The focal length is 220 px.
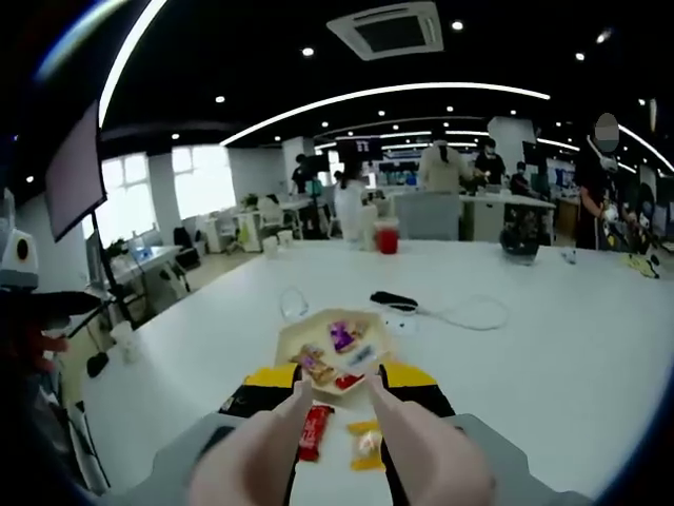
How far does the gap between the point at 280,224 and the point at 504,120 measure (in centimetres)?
547.0

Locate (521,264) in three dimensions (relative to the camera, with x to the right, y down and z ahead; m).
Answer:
(0.605, 0.010, 0.565)

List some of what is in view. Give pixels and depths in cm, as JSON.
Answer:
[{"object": "paper tray", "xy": [298, 339], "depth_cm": 40.9}, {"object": "red wrapped snack", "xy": [313, 430], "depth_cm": 21.9}]

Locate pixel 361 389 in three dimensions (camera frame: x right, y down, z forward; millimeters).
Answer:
(31, 192, 292)

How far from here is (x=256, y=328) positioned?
1.544 ft

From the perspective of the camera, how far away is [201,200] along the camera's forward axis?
440.8cm

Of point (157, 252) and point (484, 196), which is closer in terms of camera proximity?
point (157, 252)

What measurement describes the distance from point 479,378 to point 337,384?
22.1cm

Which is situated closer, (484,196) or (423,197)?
(423,197)

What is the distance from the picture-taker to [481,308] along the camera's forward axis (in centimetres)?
41.9

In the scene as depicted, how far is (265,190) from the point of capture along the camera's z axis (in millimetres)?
6102

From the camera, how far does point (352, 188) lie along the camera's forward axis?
854mm

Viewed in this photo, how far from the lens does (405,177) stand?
5.62 m

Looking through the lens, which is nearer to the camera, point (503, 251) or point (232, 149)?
point (503, 251)

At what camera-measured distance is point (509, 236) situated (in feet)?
2.11

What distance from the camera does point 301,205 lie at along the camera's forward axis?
3.75 metres

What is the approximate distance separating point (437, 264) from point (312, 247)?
22.72 inches

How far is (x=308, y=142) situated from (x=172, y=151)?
3806 millimetres
